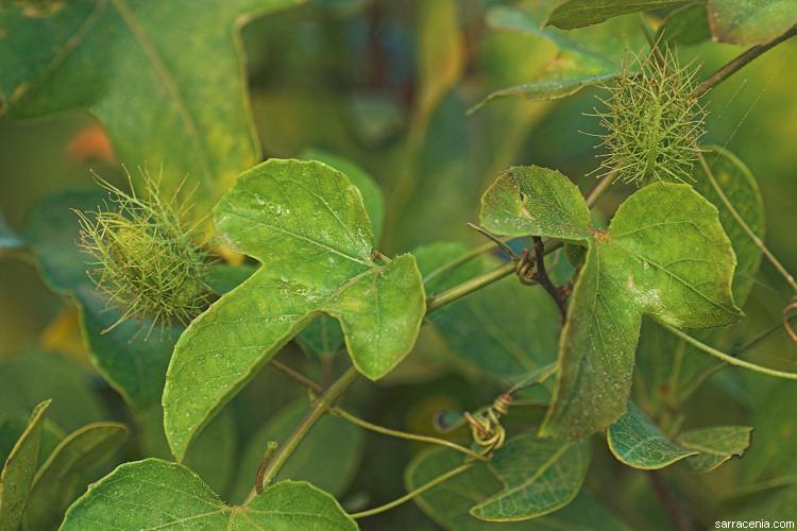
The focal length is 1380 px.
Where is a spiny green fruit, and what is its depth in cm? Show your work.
Location: (146, 256)
Edges: (101, 181), (186, 323)
Apparent size = sqrt((186 - 101)**2 + (323 - 181)**2) = 165 px
Real size ~ 3.8 cm
Distance = focal length * real size / apparent size = 1380 * 3.8 / 165 = 31.8 cm
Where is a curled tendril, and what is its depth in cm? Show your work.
Location: (490, 424)
Edges: (481, 446), (504, 393)
Apparent size = sqrt((504 - 481)**2 + (446 - 393)**2) = 58 px
Real size ~ 1.3 cm
Distance = focal length * real size / apparent size = 1380 * 1.3 / 58 = 30.9 cm
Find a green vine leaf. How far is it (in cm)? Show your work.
Location: (292, 289)
Edges: (165, 427), (365, 210)
Apparent size = sqrt((365 - 165)**2 + (427 - 210)**2) = 295 px
Real size ~ 6.3 cm
Distance = focal length * real size / apparent size = 1380 * 6.3 / 295 = 29.5 cm
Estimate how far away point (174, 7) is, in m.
0.419
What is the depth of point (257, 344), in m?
0.289
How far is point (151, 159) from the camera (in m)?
0.402
